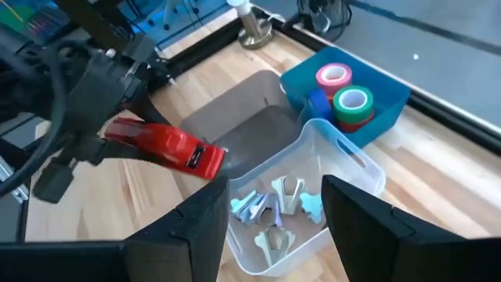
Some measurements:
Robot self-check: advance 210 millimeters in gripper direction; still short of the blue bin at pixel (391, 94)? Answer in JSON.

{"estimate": true}

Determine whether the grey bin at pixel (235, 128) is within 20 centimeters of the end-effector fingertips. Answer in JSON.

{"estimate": false}

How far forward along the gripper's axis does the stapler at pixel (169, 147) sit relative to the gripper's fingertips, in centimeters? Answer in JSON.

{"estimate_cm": 13.7}

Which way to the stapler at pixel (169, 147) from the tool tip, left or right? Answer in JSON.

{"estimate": "left"}

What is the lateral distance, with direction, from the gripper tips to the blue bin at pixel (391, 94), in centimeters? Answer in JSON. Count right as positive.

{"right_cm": 20.4}

